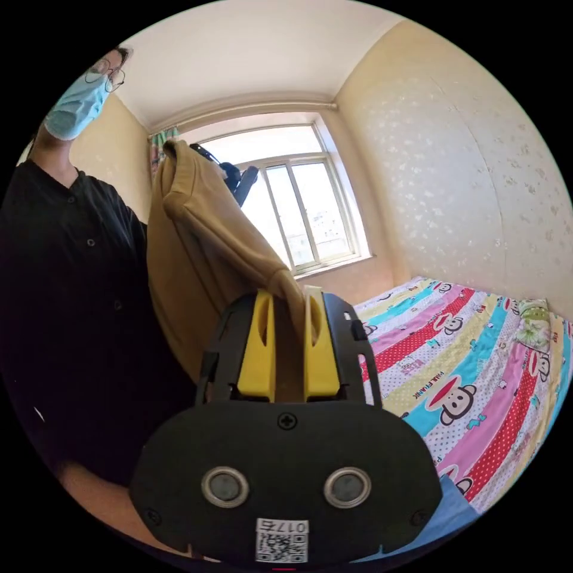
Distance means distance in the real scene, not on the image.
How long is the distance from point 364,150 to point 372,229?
98.8cm

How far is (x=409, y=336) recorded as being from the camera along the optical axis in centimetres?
75.6

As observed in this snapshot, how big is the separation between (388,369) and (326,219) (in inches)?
70.04

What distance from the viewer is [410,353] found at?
0.646 m

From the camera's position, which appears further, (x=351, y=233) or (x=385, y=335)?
(x=351, y=233)

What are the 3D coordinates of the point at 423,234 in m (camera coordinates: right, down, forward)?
(1.302, -0.547, 1.203)

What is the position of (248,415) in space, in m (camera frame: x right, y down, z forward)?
(-0.012, 0.040, 0.045)

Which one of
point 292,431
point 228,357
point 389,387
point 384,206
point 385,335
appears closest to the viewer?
point 292,431

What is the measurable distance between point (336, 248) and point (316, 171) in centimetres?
103.7

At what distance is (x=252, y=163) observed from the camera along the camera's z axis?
1.616m

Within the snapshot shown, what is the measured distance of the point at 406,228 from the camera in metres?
1.387

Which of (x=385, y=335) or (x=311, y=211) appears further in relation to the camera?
(x=311, y=211)

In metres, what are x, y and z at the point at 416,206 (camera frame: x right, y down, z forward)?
(1.231, -0.801, 1.155)

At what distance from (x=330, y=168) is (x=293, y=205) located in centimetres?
73.5

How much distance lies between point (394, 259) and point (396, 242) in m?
0.208

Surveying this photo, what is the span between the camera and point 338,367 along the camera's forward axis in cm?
6.6

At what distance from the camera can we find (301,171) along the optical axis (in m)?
1.758

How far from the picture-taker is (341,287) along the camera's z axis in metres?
1.751

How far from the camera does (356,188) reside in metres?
1.611

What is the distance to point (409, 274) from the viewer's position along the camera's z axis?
5.015 feet

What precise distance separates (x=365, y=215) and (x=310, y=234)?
2.288 ft

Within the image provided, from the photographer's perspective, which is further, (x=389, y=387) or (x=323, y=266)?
(x=323, y=266)

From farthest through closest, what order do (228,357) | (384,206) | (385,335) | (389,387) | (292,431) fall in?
(384,206) > (385,335) > (389,387) > (228,357) > (292,431)
